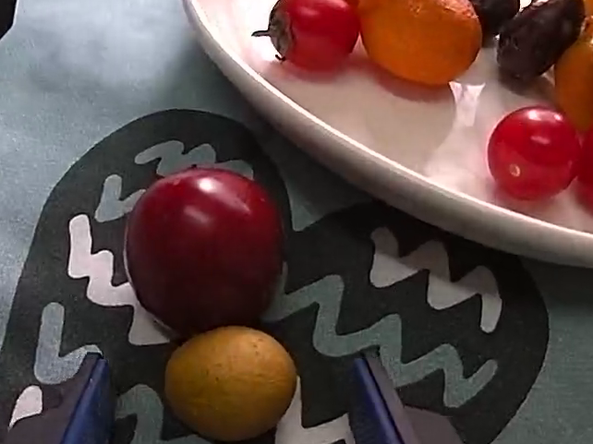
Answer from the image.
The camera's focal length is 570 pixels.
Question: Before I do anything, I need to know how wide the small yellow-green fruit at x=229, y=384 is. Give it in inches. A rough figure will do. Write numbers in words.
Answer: One inch

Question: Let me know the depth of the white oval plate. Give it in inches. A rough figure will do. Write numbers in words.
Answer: Seven inches

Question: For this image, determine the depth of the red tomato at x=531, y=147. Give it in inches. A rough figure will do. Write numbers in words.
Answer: Six inches

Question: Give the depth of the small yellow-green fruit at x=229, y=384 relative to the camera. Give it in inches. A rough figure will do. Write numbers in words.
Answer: Four inches

